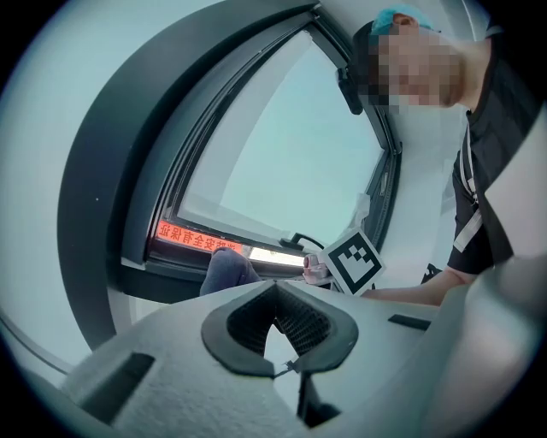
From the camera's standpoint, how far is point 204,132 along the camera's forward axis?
0.717 feet

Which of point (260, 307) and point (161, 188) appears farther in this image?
point (161, 188)

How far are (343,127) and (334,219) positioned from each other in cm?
42.1

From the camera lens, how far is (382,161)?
0.62 m

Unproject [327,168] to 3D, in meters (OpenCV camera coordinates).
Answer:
(0.213, -0.191, 0.471)

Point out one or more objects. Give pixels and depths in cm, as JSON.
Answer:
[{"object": "bunched dark cloth", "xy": [229, 269], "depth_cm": 15.5}]

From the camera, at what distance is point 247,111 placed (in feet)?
0.90

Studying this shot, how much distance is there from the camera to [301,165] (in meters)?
0.41

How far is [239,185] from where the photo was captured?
1.114 ft

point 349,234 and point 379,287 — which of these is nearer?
point 349,234

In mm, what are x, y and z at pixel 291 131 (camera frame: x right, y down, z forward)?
(55, -263, 350)

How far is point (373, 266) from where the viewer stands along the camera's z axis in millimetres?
119

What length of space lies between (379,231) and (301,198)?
49.4 cm

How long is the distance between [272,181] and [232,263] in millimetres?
283

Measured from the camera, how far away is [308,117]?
0.36 meters

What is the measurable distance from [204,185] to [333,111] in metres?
0.52

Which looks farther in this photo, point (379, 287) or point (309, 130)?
point (379, 287)

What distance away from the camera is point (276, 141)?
0.34 meters
